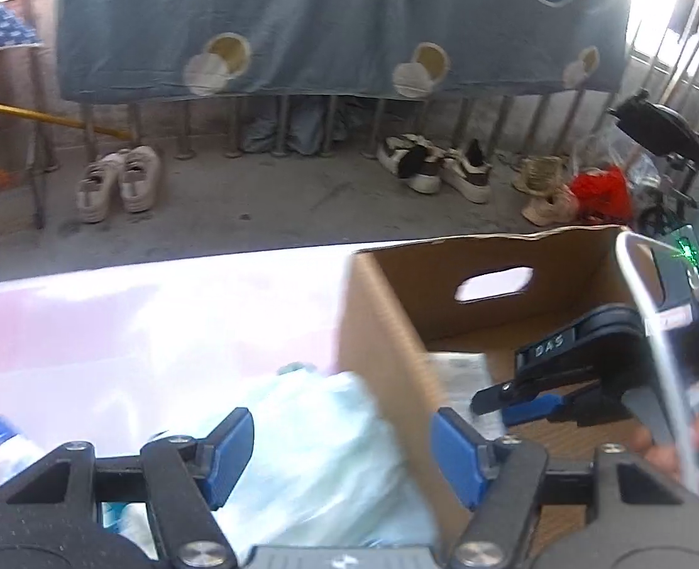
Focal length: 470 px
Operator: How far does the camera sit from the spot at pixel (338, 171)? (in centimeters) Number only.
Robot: 139.6
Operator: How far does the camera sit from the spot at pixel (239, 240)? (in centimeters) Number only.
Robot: 111.8
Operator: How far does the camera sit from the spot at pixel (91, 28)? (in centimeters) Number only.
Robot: 96.0
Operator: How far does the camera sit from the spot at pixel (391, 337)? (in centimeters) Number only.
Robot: 27.1
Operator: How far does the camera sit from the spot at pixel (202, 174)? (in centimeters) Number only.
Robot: 130.1
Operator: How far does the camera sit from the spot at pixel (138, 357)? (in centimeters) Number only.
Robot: 36.9
